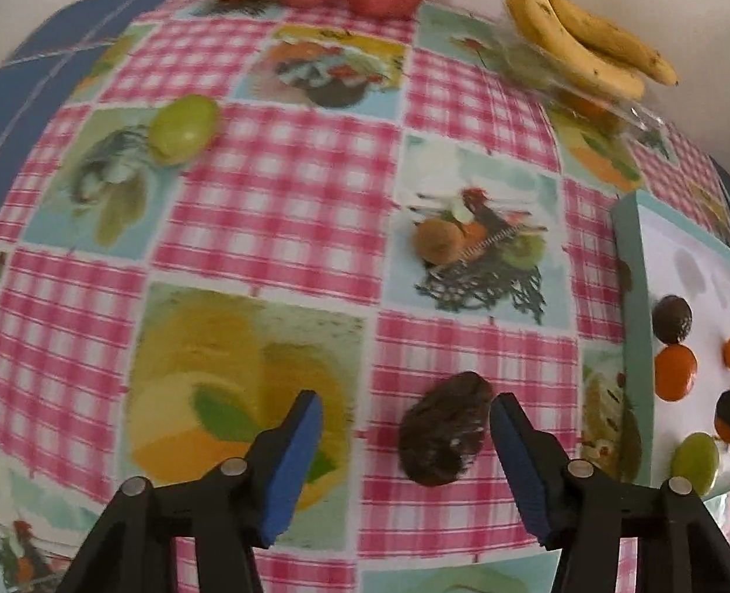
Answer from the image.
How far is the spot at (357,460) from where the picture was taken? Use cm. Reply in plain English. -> Somewhere near 15.1 centimeters.
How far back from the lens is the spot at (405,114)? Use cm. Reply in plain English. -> I'd estimate 22.2 centimeters.
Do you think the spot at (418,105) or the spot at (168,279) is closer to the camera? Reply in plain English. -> The spot at (168,279), I think.
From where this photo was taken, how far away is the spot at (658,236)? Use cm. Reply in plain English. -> It's about 22.8 centimeters away.
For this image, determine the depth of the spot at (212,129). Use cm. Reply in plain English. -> I'd say 17.8 centimeters.
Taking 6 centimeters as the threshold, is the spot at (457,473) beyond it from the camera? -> Yes.
